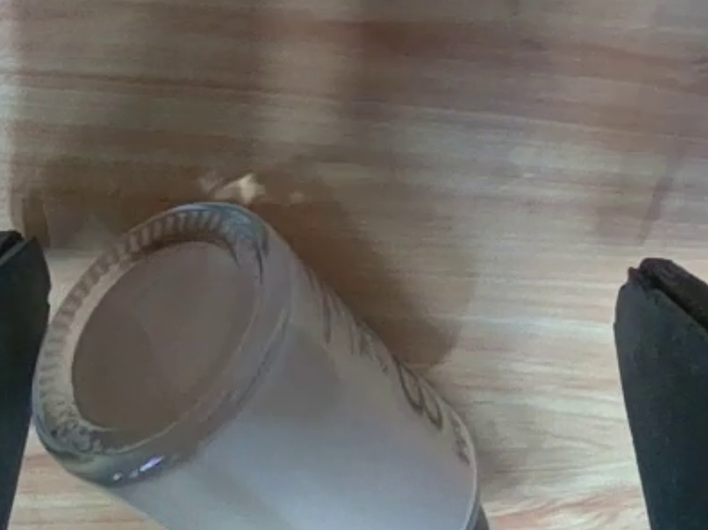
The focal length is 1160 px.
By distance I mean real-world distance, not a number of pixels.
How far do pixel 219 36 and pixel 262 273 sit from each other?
27mm

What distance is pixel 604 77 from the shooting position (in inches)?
5.25

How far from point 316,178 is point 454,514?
0.047 meters

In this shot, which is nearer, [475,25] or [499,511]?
[475,25]

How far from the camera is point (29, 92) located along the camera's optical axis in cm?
13.1

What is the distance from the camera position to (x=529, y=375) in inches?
7.10

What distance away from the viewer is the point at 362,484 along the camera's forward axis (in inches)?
5.56

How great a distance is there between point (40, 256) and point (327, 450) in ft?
0.145

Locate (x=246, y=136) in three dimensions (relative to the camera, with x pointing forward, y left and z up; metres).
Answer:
(0.138, 0.013, 0.016)

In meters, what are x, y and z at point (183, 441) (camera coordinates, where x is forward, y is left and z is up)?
(0.126, 0.018, -0.018)

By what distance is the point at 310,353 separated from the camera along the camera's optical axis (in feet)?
0.435

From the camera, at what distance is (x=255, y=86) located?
132mm

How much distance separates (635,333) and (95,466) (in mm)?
65

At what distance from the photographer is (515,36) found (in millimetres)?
128

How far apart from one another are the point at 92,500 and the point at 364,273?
0.076m

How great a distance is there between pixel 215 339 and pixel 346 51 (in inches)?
1.39

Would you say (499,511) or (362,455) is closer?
(362,455)

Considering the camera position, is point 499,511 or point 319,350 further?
point 499,511

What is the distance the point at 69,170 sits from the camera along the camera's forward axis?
0.463 feet

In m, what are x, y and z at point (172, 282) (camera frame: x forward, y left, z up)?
(0.135, 0.021, -0.002)

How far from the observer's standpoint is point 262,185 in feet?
0.474
